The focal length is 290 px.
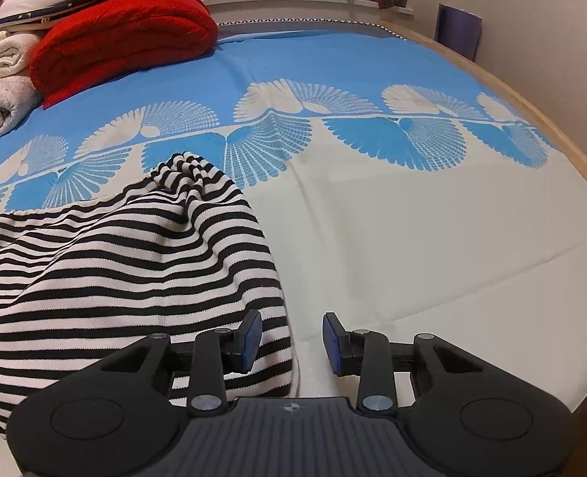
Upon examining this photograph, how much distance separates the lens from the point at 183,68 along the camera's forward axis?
633mm

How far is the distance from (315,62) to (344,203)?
0.516 m

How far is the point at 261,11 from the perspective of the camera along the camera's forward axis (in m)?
0.969

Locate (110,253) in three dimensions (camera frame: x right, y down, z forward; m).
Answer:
(-0.148, 0.011, 0.202)

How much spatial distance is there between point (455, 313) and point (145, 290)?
0.889 feet

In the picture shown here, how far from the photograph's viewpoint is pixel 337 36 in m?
0.838

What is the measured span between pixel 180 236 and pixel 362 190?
0.210 metres

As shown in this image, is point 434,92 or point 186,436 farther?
point 434,92

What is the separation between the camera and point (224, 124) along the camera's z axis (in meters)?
0.429

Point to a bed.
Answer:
(431,230)

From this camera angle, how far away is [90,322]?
176mm

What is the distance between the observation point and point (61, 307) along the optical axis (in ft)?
0.567

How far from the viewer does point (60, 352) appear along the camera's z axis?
0.157m

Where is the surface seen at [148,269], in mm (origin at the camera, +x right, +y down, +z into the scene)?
(-120, 24, 219)

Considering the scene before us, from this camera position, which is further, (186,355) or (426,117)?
(426,117)

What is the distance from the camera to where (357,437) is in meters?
0.045

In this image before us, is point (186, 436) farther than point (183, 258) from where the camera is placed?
No

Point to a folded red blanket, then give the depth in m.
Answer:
(120, 40), 0.538 m

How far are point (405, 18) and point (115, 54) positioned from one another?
1.314m
